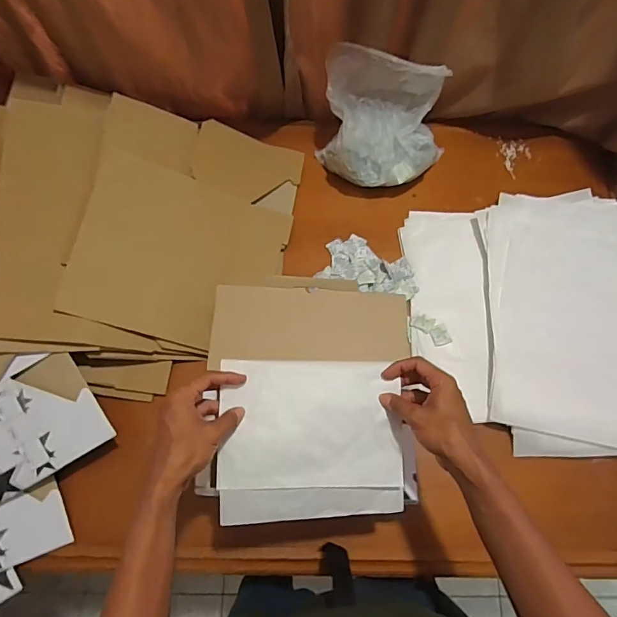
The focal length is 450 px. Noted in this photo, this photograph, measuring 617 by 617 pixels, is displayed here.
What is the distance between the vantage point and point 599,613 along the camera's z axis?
0.364m

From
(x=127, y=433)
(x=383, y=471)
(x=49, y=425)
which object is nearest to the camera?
(x=383, y=471)

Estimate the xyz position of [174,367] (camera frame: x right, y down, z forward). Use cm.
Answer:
(-21.4, 9.6, 71.2)

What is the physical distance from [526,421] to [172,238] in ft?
2.033

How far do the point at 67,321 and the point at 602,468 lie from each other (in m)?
0.812

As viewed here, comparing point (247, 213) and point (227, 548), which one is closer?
point (227, 548)

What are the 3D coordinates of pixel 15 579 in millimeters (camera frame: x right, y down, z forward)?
(-420, 389, 617)

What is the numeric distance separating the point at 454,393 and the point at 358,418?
0.115 meters

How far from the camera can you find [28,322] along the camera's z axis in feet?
2.069

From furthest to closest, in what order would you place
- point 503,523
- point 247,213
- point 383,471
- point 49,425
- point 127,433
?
point 247,213
point 127,433
point 49,425
point 383,471
point 503,523

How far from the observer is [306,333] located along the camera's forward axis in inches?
25.93

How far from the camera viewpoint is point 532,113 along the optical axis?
859mm

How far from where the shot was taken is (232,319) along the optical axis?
0.648 meters

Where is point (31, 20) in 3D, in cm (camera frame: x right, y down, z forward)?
(-41.5, -42.9, 70.1)

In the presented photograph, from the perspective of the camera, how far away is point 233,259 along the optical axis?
755 mm

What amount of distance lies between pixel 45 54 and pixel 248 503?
0.787m

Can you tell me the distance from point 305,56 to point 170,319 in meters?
0.477

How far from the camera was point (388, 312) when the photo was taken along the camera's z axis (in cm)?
64.6

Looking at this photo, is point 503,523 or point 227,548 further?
point 227,548

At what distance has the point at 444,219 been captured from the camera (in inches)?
31.46

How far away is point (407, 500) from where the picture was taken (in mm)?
542

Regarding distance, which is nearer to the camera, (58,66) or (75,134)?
(75,134)

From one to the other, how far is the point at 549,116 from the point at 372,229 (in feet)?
1.298
